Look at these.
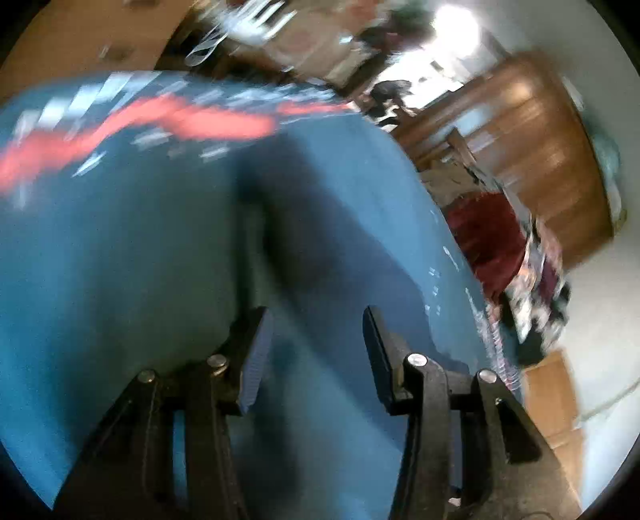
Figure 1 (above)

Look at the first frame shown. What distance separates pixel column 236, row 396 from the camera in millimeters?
approximately 64 millimeters

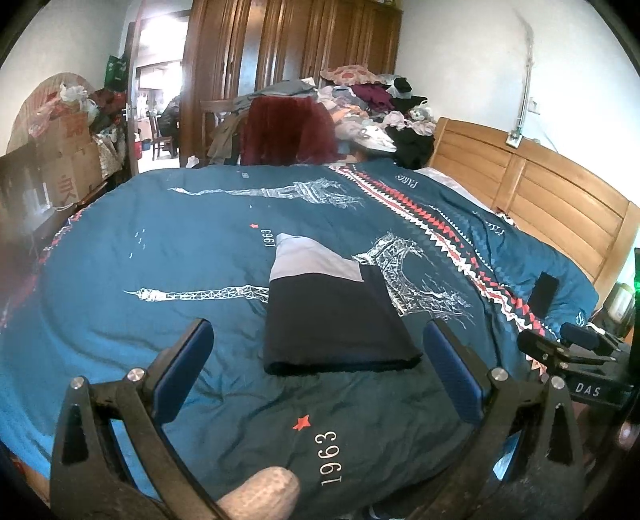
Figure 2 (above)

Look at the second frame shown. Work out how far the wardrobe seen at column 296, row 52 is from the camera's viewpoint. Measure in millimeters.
approximately 1519 millimeters

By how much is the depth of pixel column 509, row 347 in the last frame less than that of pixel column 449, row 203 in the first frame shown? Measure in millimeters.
886 millimeters

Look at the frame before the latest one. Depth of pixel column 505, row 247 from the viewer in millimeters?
approximately 1172 millimeters

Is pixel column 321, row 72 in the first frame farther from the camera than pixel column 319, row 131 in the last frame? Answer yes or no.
no

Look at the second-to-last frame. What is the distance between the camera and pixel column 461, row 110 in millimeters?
approximately 1311 millimeters

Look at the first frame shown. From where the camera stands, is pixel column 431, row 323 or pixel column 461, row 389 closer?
pixel column 461, row 389

